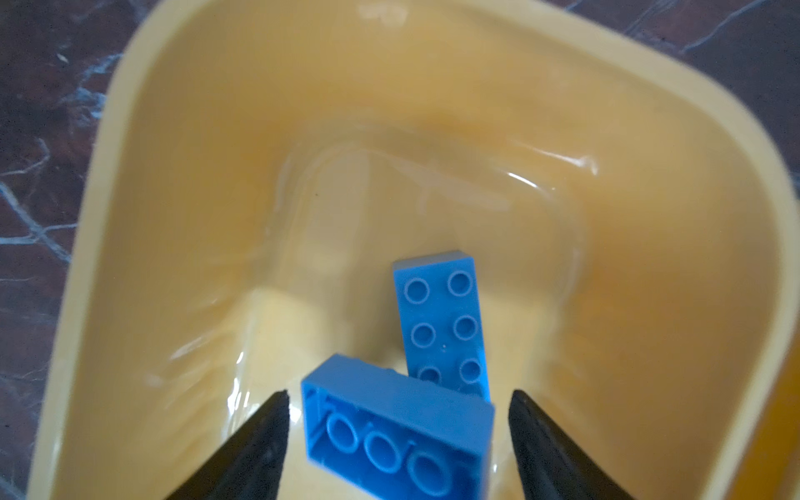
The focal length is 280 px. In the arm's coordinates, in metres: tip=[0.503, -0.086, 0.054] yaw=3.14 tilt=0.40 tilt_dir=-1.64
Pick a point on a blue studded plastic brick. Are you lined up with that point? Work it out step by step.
Blue studded plastic brick: pixel (401, 434)
Where the gripper would land: (396, 411)
Gap right in the picture ≈ 0.001 m
Gap up in the picture ≈ -0.004 m
Picture right, in the arm's axes = (cos(yaw), sin(yaw)) = (cos(3.14), sin(3.14)) = (-1.000, 0.002)
Picture up, in the arm's axes = (-sin(yaw), cos(yaw)) = (-0.002, -1.000)
Move = gap right · picture right + gap up · picture up = 0.001 · (-1.000, 0.002) + (-0.004) · (-0.002, -1.000) = (-0.001, 0.004) m
New position = tip + move = (0.503, -0.086) + (-0.001, 0.004) = (0.502, -0.082) m
Distance to move = √((-0.001)² + 0.004²) = 0.004 m
Lined up (within 0.02 m)? 0.004 < 0.02, so yes
